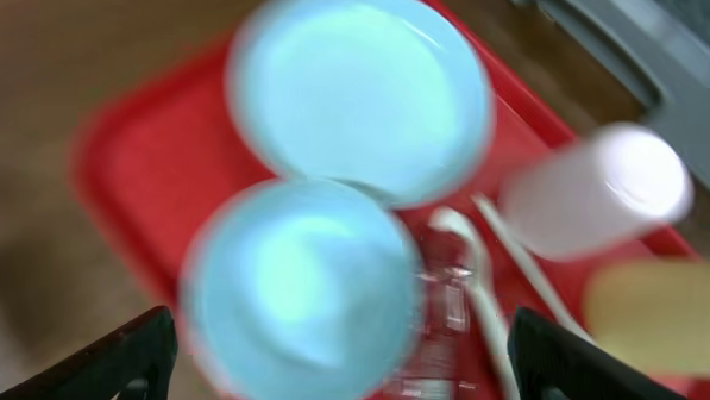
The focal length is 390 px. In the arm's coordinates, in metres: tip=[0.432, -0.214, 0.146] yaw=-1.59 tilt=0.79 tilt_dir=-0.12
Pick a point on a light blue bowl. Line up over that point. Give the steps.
Light blue bowl: pixel (303, 288)
Spot straight below the gripper: (317, 323)
Offset right in the picture: about -0.009 m
Offset up in the picture: about 0.020 m
Picture right, in the arm's axes = (cos(yaw), sin(yaw)) = (cos(-1.59), sin(-1.59)) = (-0.019, -1.000)
Picture up, in the arm's axes = (-sin(yaw), cos(yaw)) = (1.000, -0.019)
Move = offset right * picture right + offset up * picture up = -0.009 * (-0.019, -1.000) + 0.020 * (1.000, -0.019) = (0.020, 0.009) m
New position = tip + move = (0.432, -0.214) + (0.020, 0.009) = (0.452, -0.205) m
Length of the move = sqrt(0.020^2 + 0.009^2) = 0.022 m
Already lined up (within 0.02 m)? 0.022 >= 0.02, so no
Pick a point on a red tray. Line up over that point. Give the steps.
Red tray: pixel (119, 176)
Spot straight below the gripper: (317, 323)
Offset right in the picture: about -0.132 m
Offset up in the picture: about 0.088 m
Picture right, in the arm's axes = (cos(yaw), sin(yaw)) = (cos(-1.59), sin(-1.59)) = (-0.019, -1.000)
Picture up, in the arm's axes = (-sin(yaw), cos(yaw)) = (1.000, -0.019)
Move = offset right * picture right + offset up * picture up = -0.132 * (-0.019, -1.000) + 0.088 * (1.000, -0.019) = (0.091, 0.130) m
New position = tip + move = (0.432, -0.214) + (0.091, 0.130) = (0.523, -0.084) m
Length of the move = sqrt(0.091^2 + 0.130^2) = 0.159 m
Already lined up (within 0.02 m)? 0.159 >= 0.02, so no
